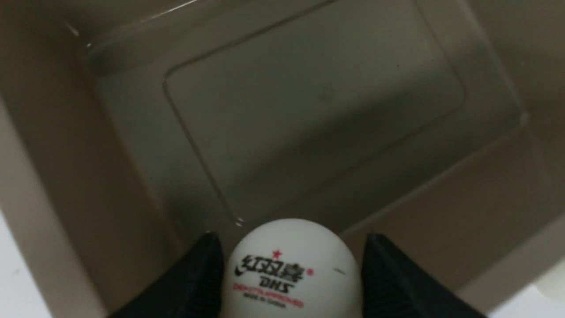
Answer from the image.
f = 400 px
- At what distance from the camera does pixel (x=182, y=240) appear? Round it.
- about 22cm
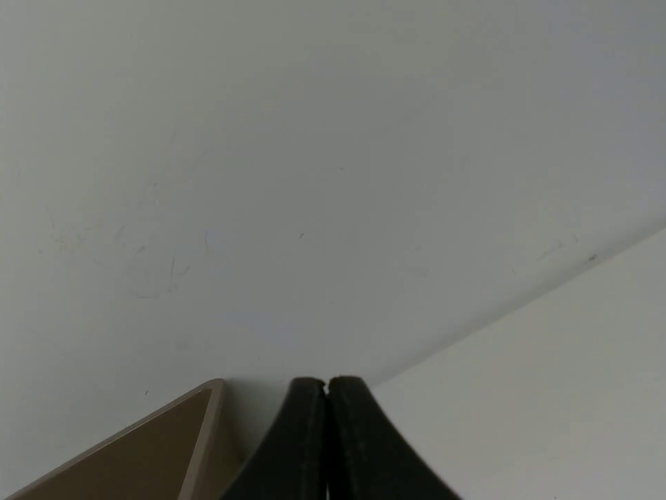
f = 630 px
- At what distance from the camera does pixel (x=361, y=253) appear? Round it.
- about 60cm
